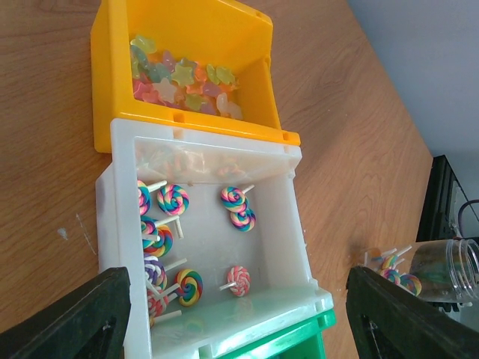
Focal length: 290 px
Query: Figure out whether the white bin at (205, 162) lies left or right of the hand. Use a full sentence.
Result: With the gripper as reference, the white bin at (205, 162) sits to the left.
Query: Figure out whether the orange bin at (218, 33) lies left or right of the hand. Use a full sentence.
Result: With the gripper as reference, the orange bin at (218, 33) sits to the left.
Query: Where is the orange bin at (218, 33) vertically relative to where my hand is pointing, in the wrist camera image? Use a full sentence.
Result: In the wrist camera image, the vertical offset of the orange bin at (218, 33) from the gripper's pointing line is 8.2 centimetres up.
